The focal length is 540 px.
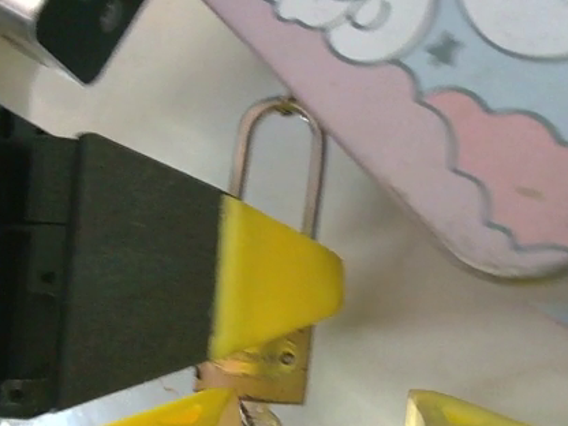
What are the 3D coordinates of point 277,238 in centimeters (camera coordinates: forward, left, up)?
(12.2, 0.1, -0.6)

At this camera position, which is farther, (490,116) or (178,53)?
(178,53)

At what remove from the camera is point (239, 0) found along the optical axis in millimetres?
115

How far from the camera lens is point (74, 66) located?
15.2 cm

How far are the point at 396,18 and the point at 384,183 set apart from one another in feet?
0.096

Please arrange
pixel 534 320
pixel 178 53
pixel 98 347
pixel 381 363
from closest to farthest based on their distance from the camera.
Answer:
pixel 98 347 < pixel 534 320 < pixel 381 363 < pixel 178 53

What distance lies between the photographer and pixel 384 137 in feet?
0.276

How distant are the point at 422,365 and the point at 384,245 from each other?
1.47 inches

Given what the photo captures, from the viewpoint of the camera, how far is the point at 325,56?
0.096 m

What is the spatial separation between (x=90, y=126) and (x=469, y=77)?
0.770 ft

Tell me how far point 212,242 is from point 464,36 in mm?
63

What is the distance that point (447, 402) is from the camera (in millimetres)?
83

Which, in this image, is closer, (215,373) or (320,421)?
(215,373)

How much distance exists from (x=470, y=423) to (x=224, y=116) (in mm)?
169

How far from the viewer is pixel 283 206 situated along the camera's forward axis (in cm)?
18.9

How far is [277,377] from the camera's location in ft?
0.405

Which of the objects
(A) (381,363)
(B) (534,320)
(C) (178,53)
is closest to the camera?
(B) (534,320)

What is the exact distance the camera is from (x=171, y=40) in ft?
0.847

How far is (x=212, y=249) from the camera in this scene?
113 mm

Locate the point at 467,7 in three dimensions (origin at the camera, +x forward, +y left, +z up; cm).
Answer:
(8.2, -2.9, 3.2)

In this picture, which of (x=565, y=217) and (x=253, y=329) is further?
(x=253, y=329)

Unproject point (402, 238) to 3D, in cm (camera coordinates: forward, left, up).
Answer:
(15.9, -3.5, -0.8)

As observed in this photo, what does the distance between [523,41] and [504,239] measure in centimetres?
2.9
